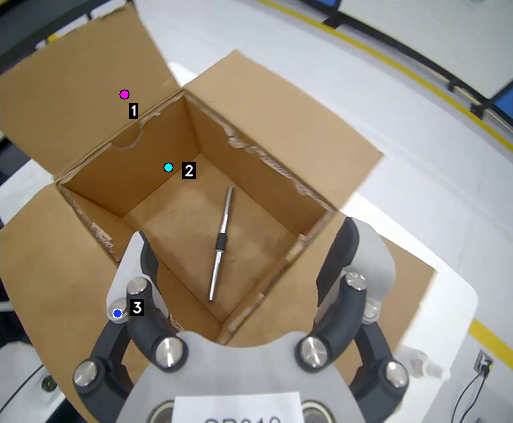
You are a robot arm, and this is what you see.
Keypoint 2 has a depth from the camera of 15.6 inches.
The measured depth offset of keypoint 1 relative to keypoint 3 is 7.4 inches.
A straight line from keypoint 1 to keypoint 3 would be 12.3 inches long.
